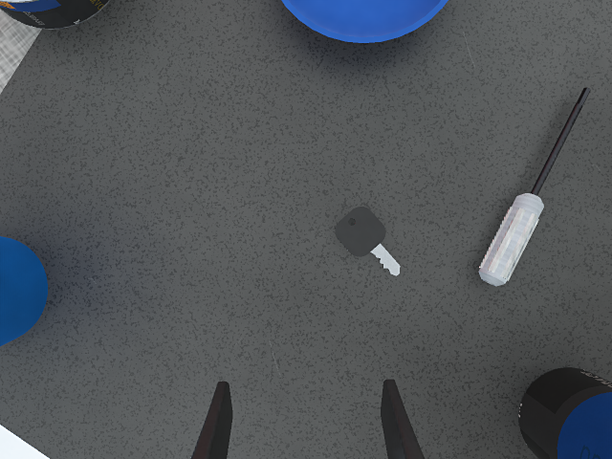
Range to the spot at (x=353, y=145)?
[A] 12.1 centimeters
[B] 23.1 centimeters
B
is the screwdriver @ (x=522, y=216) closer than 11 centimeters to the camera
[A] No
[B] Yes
A
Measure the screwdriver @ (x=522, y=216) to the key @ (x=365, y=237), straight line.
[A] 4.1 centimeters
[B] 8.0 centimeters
B
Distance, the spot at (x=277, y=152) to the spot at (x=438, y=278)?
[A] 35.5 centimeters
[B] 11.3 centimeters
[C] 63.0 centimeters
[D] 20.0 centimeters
B
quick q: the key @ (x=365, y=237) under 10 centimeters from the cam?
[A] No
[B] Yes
A
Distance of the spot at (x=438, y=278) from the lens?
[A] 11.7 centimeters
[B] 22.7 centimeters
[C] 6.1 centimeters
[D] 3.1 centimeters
B
